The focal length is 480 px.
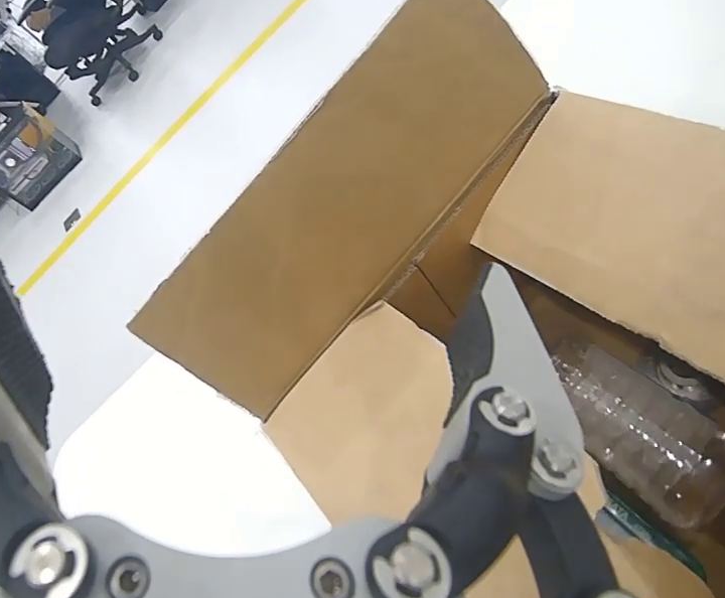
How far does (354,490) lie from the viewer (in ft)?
0.949

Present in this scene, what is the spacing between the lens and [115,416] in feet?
1.718

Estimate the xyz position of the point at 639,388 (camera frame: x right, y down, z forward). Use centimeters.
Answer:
(17.5, 5.6, 36.2)

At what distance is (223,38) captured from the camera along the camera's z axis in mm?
2265

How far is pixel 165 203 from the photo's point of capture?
1809mm

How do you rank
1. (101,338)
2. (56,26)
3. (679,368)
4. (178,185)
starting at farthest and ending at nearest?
1. (56,26)
2. (178,185)
3. (101,338)
4. (679,368)

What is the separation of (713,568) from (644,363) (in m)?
0.126

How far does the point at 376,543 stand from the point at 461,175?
30.2 centimetres

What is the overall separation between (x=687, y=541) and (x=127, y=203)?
207.5 centimetres

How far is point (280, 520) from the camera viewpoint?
41.6 cm

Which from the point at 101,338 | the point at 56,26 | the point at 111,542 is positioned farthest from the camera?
the point at 56,26

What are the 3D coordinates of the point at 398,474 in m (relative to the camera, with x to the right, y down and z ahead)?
(0.018, 0.094, 0.284)

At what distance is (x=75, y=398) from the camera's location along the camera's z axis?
60.10 inches

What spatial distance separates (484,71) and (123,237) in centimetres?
185.6

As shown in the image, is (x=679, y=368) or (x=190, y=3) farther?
(x=190, y=3)

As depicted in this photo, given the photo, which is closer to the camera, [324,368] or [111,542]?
[111,542]

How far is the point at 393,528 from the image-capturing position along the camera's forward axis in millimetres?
68

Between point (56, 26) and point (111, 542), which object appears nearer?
point (111, 542)

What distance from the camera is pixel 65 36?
2374 mm

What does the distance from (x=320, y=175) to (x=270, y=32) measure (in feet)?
7.058

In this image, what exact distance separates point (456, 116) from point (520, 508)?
281 millimetres

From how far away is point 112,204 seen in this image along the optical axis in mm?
2002

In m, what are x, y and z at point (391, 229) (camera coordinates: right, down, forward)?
(0.019, -0.046, 0.326)
